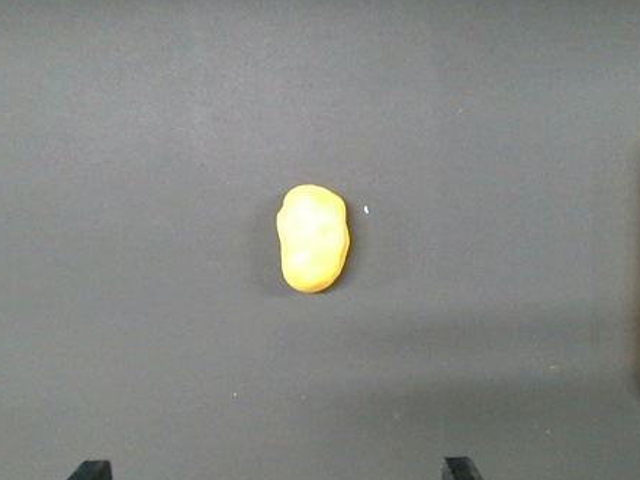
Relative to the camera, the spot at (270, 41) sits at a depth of 51.2 cm.
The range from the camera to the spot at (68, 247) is 53.1 cm.
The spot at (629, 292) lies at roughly 51.4 cm from the camera.
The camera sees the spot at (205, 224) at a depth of 52.5 cm.
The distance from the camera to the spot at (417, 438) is 53.2 cm.
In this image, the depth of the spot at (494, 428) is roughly 52.8 cm.
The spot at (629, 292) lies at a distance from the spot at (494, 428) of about 17.8 cm.
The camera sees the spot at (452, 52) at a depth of 50.6 cm.
